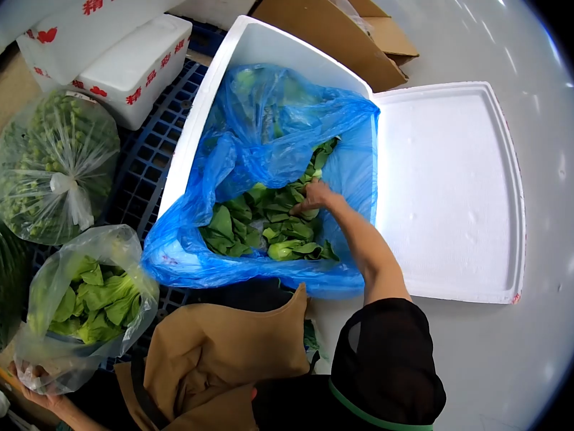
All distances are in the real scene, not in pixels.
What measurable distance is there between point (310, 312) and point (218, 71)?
888mm

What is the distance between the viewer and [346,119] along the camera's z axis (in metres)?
0.548

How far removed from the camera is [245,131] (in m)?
0.441

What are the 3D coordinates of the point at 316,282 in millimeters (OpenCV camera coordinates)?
(56, 121, 389)

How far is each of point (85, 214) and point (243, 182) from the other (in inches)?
14.39

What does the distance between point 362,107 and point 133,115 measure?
61.5cm

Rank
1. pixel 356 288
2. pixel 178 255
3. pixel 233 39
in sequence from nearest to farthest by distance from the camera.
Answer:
pixel 178 255
pixel 233 39
pixel 356 288

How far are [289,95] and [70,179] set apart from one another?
0.570 m

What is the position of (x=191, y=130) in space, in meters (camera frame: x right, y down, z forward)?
(-0.146, -0.134, 0.303)

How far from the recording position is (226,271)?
11.64 inches

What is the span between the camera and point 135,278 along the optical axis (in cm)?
35.3

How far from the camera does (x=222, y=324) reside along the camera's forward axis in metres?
0.248

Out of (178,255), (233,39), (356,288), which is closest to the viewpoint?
(178,255)

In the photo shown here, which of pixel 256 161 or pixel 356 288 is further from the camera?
pixel 356 288

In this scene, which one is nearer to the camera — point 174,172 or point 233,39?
point 174,172

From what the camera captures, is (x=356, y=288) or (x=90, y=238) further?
(x=356, y=288)

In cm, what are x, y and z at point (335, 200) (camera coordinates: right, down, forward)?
(11.2, -3.3, 49.5)

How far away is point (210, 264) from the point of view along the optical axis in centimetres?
29.7

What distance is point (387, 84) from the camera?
74.1cm

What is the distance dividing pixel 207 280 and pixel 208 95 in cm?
29.8

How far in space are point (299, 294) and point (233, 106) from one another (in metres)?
0.423

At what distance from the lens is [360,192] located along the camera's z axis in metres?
0.528

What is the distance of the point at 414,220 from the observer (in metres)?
0.498
